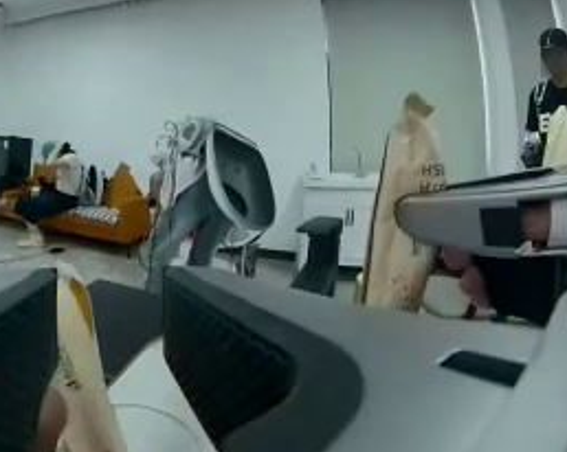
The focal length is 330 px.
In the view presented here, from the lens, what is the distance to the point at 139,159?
3.154 metres

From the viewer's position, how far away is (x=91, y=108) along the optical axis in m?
3.021

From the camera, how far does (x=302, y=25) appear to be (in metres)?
2.917

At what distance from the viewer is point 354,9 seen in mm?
2949

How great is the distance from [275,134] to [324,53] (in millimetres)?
890

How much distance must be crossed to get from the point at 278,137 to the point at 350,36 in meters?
1.194

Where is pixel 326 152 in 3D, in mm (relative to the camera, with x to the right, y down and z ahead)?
(407, -645, 3187)

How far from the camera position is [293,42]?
294.8cm

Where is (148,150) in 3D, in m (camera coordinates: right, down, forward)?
(-1.321, -0.727, 3.136)

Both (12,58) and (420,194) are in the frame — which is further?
(12,58)

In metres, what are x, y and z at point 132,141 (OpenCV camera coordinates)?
(-1.497, -0.823, 3.115)

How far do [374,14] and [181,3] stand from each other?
1.955 metres

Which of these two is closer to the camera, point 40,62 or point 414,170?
point 414,170

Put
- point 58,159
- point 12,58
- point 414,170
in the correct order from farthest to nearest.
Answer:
point 12,58 > point 58,159 > point 414,170

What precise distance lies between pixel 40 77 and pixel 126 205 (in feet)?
6.982

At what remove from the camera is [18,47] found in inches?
110.23

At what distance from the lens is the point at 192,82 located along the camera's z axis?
2997 millimetres

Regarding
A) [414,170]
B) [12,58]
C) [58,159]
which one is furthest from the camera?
[12,58]

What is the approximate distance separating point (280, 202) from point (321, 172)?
0.468 meters

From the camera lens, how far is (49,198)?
2461mm

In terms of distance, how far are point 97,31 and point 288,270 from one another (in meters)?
3.196

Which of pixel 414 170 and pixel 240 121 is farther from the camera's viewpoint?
pixel 240 121

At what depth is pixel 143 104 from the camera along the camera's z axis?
303.0cm
